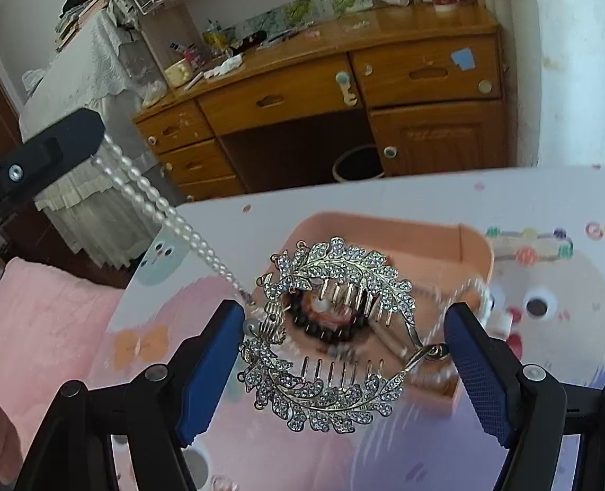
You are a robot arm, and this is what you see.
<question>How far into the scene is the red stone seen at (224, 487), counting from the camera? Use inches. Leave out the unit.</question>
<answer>8.3</answer>
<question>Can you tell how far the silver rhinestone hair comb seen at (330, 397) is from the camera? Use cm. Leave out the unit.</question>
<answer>10.4</answer>
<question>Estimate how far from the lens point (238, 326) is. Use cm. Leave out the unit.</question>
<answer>11.6</answer>
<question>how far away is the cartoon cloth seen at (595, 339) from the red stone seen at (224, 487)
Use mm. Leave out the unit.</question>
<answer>314</answer>
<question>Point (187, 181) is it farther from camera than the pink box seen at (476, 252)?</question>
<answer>yep</answer>
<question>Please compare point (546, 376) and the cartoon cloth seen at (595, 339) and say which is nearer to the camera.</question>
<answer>point (546, 376)</answer>
